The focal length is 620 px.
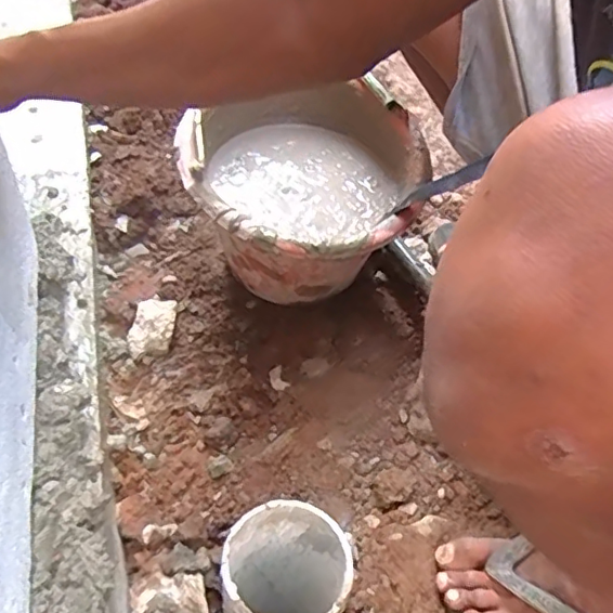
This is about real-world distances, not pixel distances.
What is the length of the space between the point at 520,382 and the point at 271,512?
450 mm

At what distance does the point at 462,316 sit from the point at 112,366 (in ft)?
1.943

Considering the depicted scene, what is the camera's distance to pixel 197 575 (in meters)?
0.599

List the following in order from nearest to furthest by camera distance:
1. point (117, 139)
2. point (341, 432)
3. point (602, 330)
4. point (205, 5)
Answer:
point (602, 330)
point (205, 5)
point (341, 432)
point (117, 139)

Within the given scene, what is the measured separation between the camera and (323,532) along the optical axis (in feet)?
1.910

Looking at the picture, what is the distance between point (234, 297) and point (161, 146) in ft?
1.055

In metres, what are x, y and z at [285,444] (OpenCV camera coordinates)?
(-0.023, 0.152, 0.686)

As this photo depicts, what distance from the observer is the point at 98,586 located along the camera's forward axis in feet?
1.634

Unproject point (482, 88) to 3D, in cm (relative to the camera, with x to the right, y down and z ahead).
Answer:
(15.7, -19.5, 55.6)

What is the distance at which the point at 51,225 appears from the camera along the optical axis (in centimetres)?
78.0

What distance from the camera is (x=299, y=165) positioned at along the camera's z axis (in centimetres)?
75.0

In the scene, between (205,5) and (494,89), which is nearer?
(205,5)

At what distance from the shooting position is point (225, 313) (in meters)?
0.790

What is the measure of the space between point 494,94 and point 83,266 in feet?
1.648

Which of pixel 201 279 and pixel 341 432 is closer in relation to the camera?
pixel 341 432

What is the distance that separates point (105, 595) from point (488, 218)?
45.7cm

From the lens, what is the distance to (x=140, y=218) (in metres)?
0.845

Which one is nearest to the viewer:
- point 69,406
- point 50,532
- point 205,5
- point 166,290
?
point 205,5

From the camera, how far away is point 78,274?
2.446ft

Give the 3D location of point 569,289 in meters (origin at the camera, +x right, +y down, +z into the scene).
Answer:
(0.068, -0.004, 0.162)

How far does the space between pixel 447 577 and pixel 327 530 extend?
0.119 m

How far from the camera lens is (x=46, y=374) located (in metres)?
0.610

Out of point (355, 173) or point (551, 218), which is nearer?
point (551, 218)
